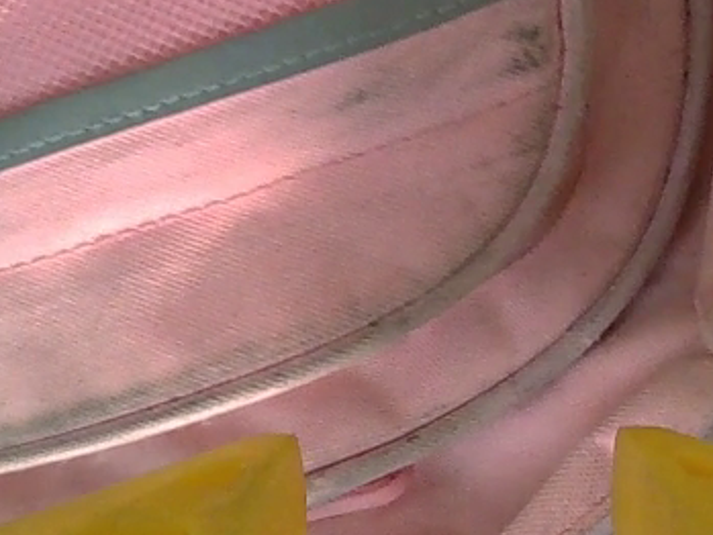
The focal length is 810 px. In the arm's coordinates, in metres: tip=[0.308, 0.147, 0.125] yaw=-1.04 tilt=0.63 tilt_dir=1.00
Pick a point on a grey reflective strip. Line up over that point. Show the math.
Grey reflective strip: pixel (152, 96)
Where the gripper would land: (550, 387)
Error right in the picture ≈ -0.061 m
Error up in the picture ≈ 0.052 m
Picture right, in the arm's axes = (cos(yaw), sin(yaw)) = (cos(-1.04), sin(-1.04)) = (0.506, -0.862)
Picture up, in the arm's axes = (-sin(yaw), cos(yaw)) = (0.862, 0.506)
Move = error right × picture right + error up × picture up = -0.061 × (0.506, -0.862) + 0.052 × (0.862, 0.506) = (0.014, 0.079) m
Goal = tip + move = (0.308, 0.147) + (0.014, 0.079) = (0.322, 0.226) m
Distance to move = √(0.014² + 0.079²) = 0.080 m
Already lined up (within 0.02 m)? 0.080 ≥ 0.02, so no
